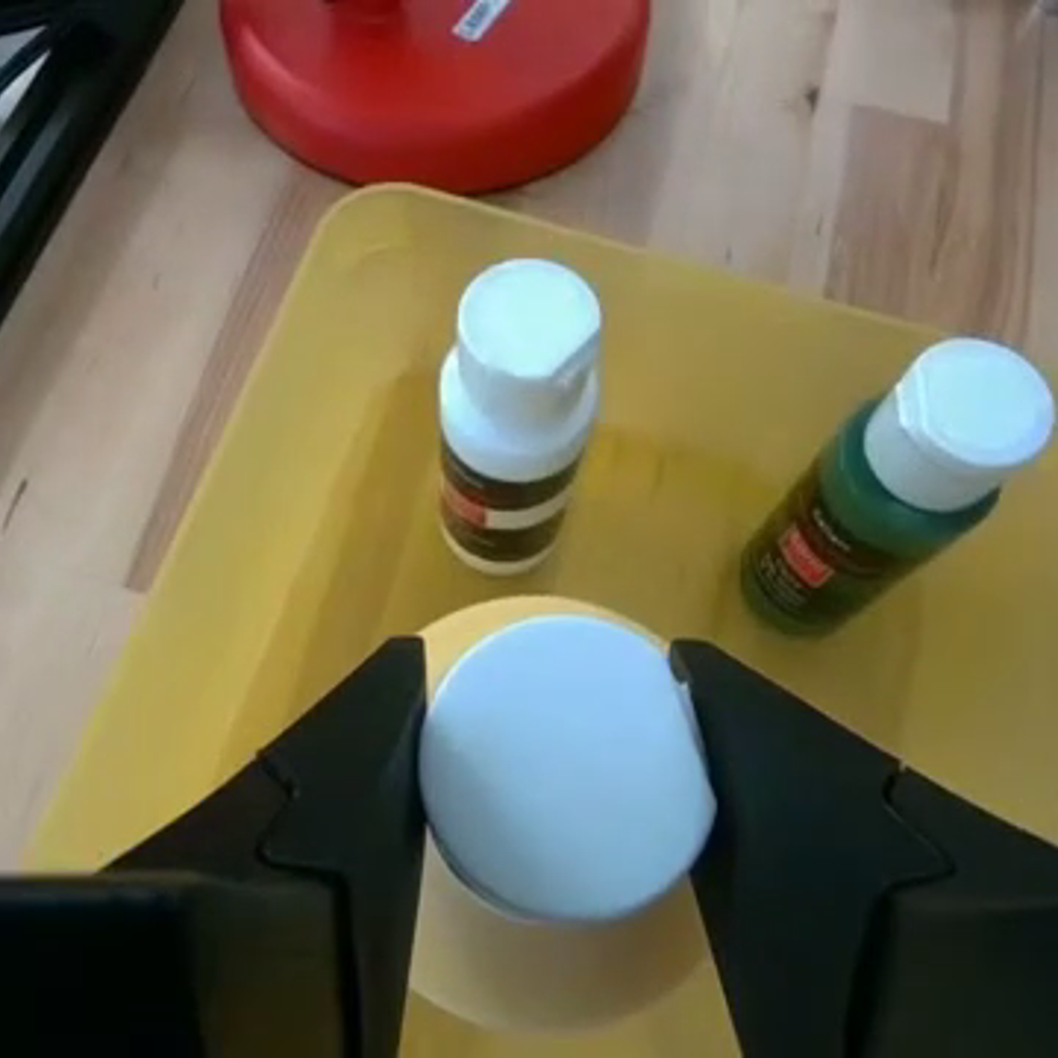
Would panning the wrist camera slightly left bring the white cap at (x=959, y=427) nearer the image centre? -> no
Would turning the camera left swing it toward or away from the green bottle at (x=900, y=486)? -> away from
